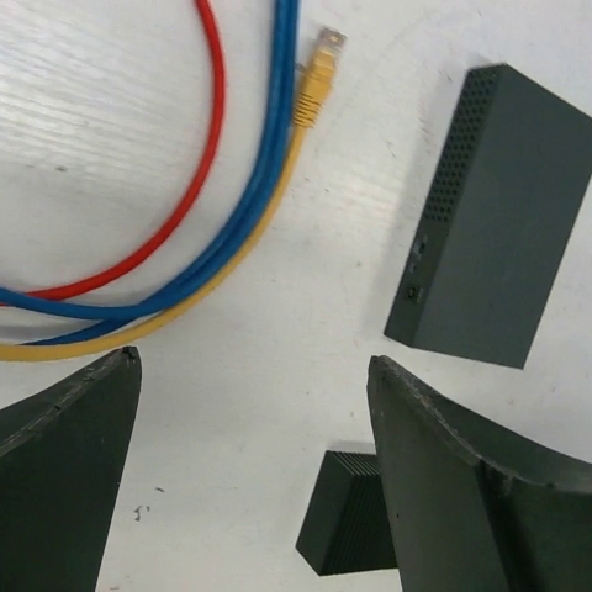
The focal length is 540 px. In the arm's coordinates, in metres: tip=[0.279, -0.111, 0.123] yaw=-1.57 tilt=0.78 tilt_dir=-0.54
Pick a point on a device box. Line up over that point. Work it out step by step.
Device box: at (524, 142)
Going straight down, the gripper lands at: (149, 285)
Offset right in the image ≈ 0.206 m
Offset up in the image ≈ 0.068 m
Image right, in the arm's axes = (cos(yaw), sin(yaw)) = (cos(-1.57), sin(-1.57)) = (0.001, -1.000)
Image up, in the arm's axes = (-sin(yaw), cos(yaw)) = (1.000, 0.001)
Move = offset right · image right + offset up · image up = 0.206 · (0.001, -1.000) + 0.068 · (1.000, 0.001) = (0.068, -0.206) m
Target = tip + move = (0.279, -0.111) + (0.068, -0.206) = (0.347, -0.317) m
Length of the move = √(0.068² + (-0.206)²) = 0.217 m
Lined up before moving (within 0.02 m)? 0.217 ≥ 0.02, so no
